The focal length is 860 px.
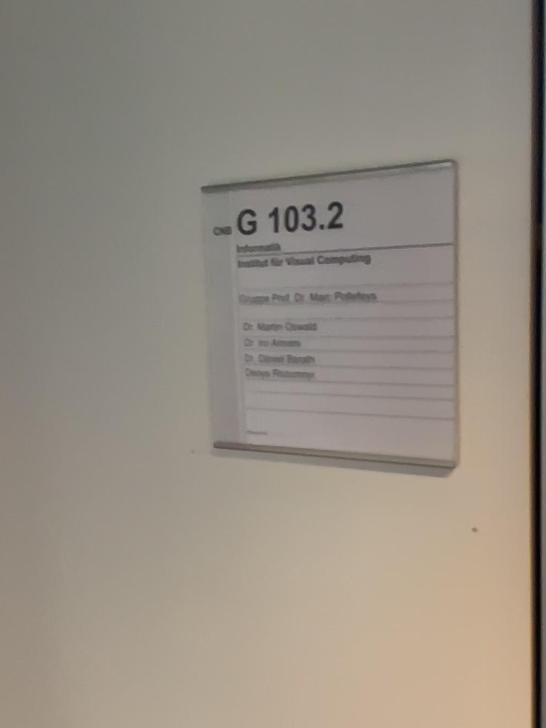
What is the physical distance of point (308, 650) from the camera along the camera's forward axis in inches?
27.4

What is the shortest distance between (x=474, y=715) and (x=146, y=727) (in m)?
0.33

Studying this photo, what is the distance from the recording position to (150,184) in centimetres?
73

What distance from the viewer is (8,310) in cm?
84

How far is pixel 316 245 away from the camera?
2.15 ft

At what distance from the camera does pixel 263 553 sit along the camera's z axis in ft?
2.33

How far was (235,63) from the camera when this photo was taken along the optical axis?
0.67m

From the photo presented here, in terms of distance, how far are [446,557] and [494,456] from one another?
3.4 inches

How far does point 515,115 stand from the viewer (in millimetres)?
566

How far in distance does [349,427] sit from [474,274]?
151 millimetres

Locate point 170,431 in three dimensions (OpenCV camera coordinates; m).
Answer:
(-0.09, 0.06, 0.75)

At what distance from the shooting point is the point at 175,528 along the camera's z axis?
76 cm

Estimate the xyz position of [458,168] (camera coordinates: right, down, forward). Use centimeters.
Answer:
(13, -13, 59)

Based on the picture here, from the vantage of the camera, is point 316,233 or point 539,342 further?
point 316,233

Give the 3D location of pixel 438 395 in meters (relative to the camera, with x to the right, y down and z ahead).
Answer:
(0.12, 0.02, 0.61)

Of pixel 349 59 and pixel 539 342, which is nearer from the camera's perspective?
pixel 539 342

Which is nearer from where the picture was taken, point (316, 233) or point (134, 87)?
point (316, 233)

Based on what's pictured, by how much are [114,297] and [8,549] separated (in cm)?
30

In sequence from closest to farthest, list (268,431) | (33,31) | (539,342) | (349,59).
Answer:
(539,342) → (349,59) → (268,431) → (33,31)

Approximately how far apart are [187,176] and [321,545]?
0.32 meters

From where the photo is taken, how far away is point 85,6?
75cm

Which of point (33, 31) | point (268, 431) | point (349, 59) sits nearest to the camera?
point (349, 59)

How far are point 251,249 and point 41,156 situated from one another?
25cm
